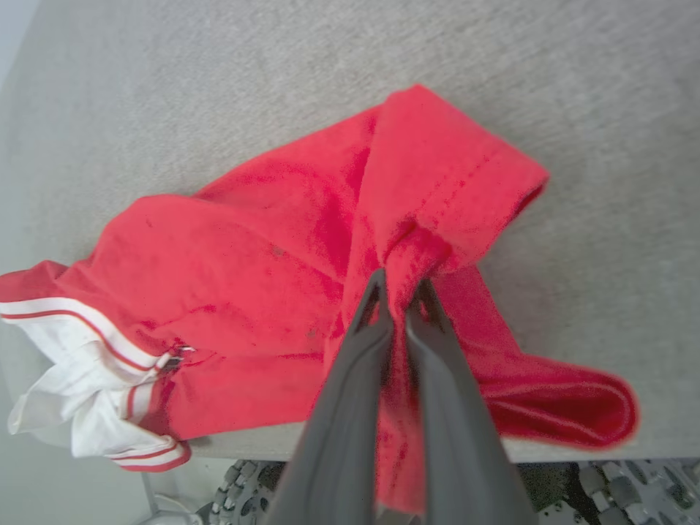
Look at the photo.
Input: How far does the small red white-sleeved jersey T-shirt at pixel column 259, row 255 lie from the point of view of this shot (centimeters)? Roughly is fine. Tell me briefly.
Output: Maybe 18 cm.
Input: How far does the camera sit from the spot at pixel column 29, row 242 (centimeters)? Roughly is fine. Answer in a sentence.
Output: It's about 39 cm away.
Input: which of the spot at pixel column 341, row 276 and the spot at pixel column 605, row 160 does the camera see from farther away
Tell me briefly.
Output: Looks like the spot at pixel column 341, row 276.
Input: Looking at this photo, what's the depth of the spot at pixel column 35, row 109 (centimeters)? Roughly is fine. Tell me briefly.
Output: Close to 37 cm.
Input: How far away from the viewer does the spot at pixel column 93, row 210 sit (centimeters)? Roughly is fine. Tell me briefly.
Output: Maybe 29 cm.
